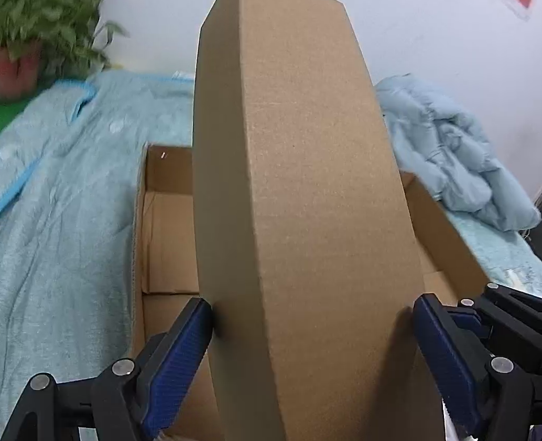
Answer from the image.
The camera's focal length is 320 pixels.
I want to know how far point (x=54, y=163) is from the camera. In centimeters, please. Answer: 47
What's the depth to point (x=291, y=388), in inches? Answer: 3
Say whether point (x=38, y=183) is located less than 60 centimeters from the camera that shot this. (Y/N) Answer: Y
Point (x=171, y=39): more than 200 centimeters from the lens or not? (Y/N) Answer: N
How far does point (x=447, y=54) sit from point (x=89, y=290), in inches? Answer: 49
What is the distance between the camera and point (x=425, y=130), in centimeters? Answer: 61
